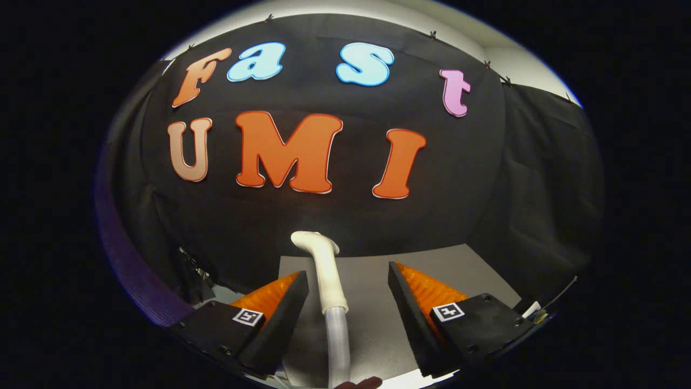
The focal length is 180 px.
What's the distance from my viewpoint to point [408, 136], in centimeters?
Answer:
58.8
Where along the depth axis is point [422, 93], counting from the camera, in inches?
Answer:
20.3
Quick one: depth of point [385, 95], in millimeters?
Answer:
510
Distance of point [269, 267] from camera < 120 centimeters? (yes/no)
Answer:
Yes
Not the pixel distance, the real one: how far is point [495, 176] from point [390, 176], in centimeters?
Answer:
64.1
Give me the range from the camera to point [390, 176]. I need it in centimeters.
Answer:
64.9
